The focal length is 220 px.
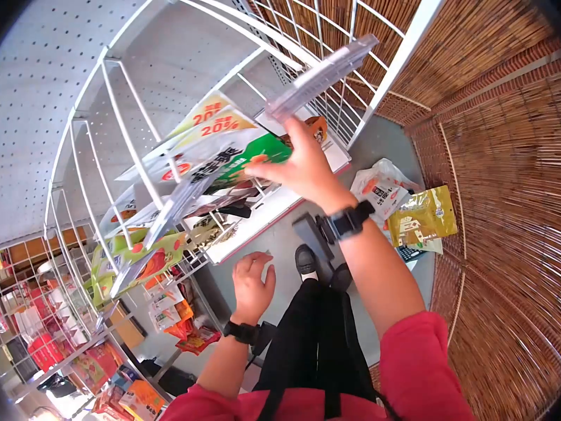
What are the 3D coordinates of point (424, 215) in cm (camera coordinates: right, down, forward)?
(51.1, 1.6, 63.9)

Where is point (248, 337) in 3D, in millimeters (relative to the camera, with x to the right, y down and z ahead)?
(-58, 227, 333)

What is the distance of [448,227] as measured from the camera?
0.575 meters

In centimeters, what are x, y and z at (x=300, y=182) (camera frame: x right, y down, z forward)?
(2.3, -3.3, 25.2)

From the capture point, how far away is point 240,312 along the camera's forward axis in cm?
34.9

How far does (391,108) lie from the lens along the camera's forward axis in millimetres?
626

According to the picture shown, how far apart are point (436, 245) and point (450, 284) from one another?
0.668 ft

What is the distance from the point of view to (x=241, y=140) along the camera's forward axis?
21.1cm

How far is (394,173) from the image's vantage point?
31.25 inches

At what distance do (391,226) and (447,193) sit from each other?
0.805ft

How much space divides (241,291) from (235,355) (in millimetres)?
119

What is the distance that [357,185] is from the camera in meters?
0.828

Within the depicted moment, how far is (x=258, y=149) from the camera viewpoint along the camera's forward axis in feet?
0.810

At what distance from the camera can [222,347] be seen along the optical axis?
0.300 meters

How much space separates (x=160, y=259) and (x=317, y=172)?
35.1 cm

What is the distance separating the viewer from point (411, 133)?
70.1 centimetres

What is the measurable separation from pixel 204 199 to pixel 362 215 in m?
0.206
